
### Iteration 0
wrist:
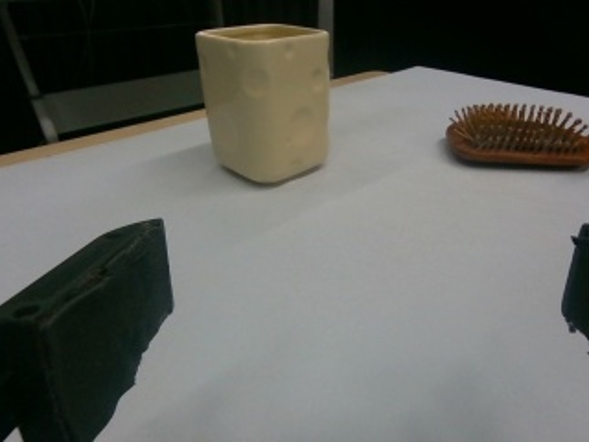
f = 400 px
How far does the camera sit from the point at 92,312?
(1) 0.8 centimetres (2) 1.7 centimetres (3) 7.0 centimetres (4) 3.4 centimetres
3
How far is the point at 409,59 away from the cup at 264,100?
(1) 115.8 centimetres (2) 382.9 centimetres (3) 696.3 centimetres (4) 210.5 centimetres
1

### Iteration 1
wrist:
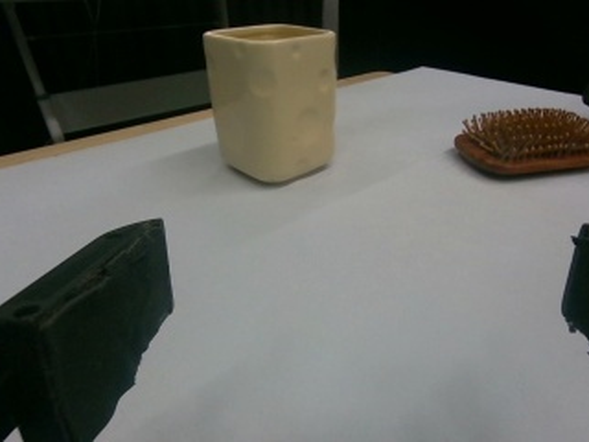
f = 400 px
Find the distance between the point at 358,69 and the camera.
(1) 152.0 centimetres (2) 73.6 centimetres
1
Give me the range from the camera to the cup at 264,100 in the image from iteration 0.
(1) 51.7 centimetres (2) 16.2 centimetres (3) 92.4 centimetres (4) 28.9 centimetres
4

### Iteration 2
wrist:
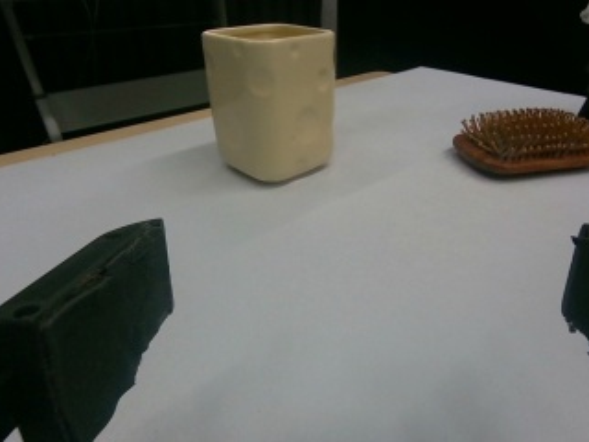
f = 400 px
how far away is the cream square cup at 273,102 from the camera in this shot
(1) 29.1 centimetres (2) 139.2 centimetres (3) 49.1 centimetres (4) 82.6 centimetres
1
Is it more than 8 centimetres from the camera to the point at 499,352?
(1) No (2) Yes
2
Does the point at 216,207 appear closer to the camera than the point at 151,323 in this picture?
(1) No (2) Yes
1

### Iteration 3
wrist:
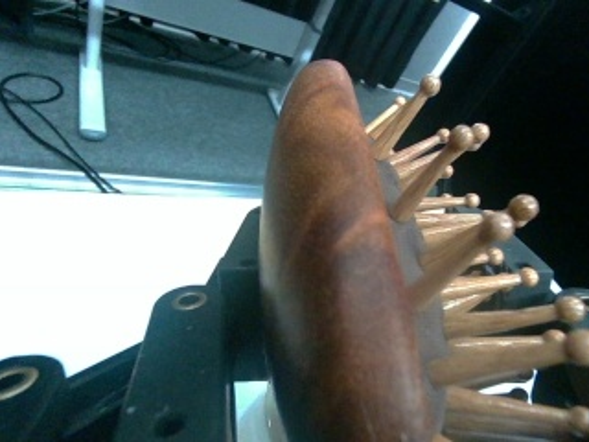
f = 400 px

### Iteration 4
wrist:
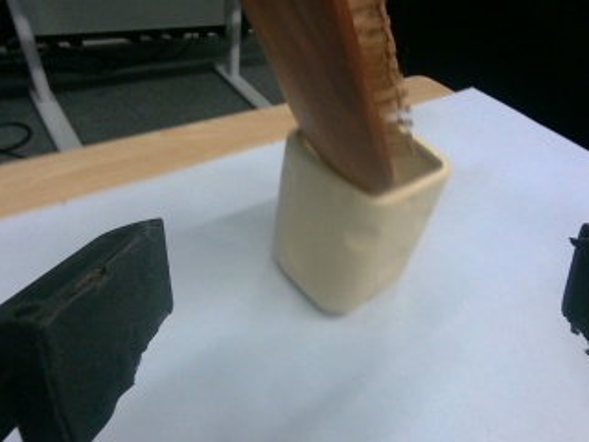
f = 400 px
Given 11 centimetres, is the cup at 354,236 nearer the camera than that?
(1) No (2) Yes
1
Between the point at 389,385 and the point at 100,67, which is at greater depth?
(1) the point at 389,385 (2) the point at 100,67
2

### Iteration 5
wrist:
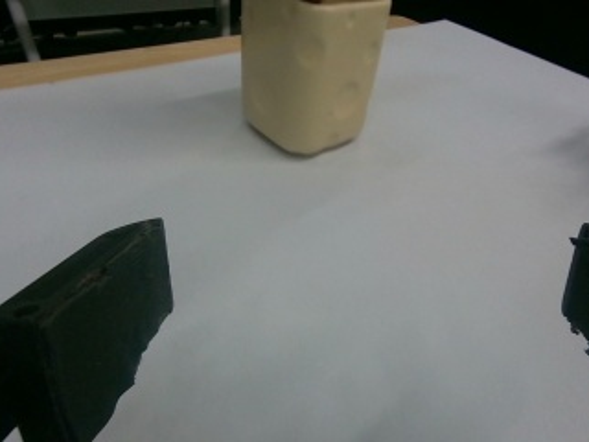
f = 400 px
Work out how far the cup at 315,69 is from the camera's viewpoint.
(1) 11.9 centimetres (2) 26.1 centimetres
2
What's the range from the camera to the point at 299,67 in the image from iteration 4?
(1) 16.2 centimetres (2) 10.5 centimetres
1
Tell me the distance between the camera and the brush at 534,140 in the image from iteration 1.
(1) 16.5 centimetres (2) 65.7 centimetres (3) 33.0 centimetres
3
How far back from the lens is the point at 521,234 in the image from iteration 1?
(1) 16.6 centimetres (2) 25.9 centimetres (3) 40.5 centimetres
2
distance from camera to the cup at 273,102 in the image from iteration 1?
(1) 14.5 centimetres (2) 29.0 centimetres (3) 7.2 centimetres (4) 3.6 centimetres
2
